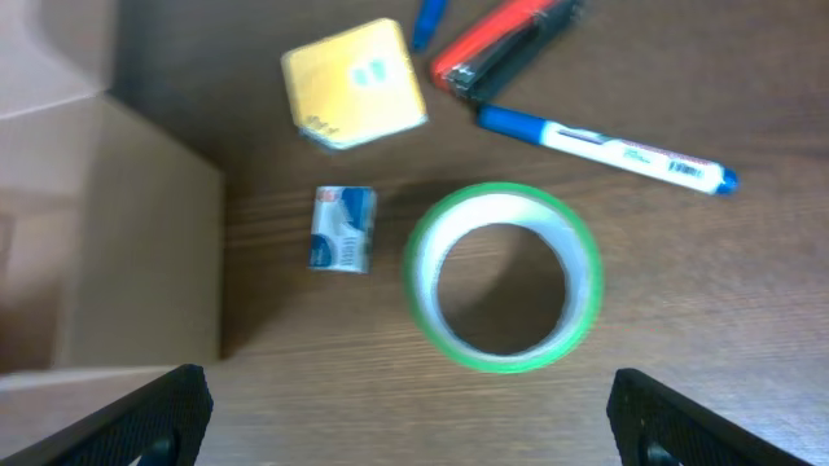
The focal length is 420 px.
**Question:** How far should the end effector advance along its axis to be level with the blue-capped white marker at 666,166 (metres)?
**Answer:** 0.149

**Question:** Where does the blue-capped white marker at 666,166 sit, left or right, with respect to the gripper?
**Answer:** right

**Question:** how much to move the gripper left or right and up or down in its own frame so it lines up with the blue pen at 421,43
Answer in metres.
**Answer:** right: 0.006 / up: 0.069

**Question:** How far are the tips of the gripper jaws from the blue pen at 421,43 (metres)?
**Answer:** 0.252

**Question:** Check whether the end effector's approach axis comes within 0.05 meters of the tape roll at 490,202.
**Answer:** Yes

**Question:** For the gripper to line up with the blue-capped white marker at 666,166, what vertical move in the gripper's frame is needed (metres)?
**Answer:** up: 0.010

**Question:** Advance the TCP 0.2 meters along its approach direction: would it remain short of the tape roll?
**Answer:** No

